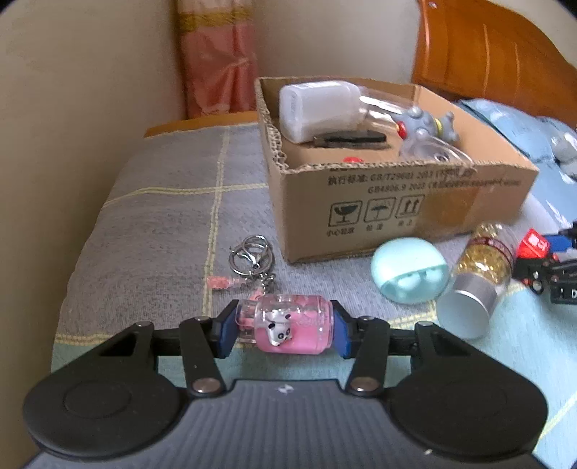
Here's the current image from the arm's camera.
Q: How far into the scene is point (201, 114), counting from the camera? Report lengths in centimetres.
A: About 75 centimetres
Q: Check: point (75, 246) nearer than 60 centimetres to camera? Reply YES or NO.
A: YES
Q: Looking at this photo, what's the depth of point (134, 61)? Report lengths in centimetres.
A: About 38 centimetres
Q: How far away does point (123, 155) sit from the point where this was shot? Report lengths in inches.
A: About 15 inches
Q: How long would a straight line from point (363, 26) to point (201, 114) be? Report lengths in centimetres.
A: About 79 centimetres
